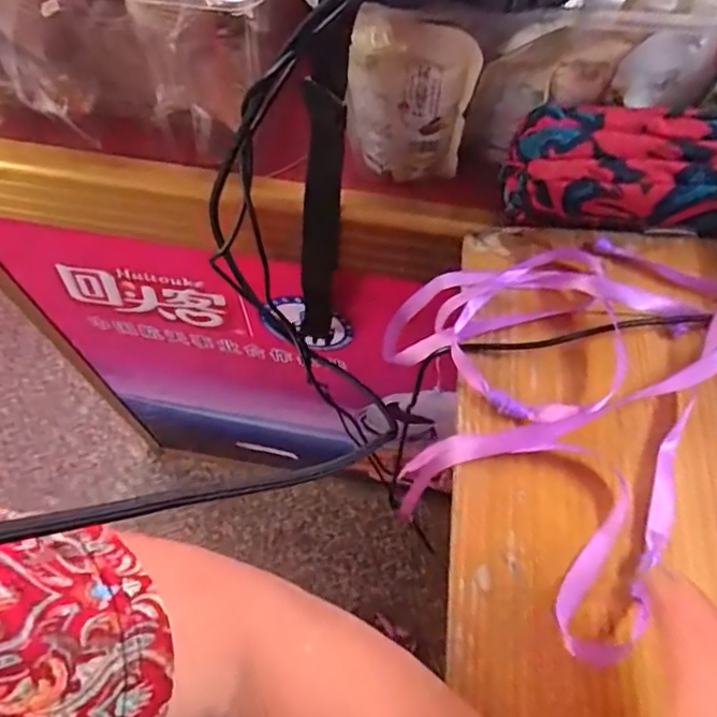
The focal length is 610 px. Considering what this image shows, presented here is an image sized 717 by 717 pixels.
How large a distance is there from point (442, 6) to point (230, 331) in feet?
1.247

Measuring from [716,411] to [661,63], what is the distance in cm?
19.5

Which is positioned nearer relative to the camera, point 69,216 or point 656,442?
point 656,442

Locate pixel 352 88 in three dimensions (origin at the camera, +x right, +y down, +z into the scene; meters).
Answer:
(-0.004, -0.164, 0.370)

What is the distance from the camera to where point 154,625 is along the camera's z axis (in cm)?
19.7

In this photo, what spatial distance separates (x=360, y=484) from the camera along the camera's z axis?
3.416 ft

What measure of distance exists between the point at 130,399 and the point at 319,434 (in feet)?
0.860

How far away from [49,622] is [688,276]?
1.112 ft

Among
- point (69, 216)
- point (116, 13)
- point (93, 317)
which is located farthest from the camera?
point (93, 317)

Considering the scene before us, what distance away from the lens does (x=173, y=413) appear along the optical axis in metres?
0.871

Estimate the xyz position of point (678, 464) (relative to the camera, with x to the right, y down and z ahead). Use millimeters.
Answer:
(151, 50, 287)

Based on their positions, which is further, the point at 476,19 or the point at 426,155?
the point at 426,155

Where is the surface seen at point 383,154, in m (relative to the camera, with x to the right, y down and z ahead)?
(0.017, -0.139, 0.415)

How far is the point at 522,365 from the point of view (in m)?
0.319

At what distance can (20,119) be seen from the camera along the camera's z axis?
0.448 meters

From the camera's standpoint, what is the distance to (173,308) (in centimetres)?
59.9

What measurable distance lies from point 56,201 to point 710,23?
16.86 inches

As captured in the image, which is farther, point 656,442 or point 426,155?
point 426,155

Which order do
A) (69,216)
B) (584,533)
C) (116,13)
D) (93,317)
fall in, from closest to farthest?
(584,533)
(116,13)
(69,216)
(93,317)

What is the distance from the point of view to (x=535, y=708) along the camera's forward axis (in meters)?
0.249

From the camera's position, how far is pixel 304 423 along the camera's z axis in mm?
834

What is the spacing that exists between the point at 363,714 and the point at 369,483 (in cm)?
84.4

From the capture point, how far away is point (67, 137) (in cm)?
45.2
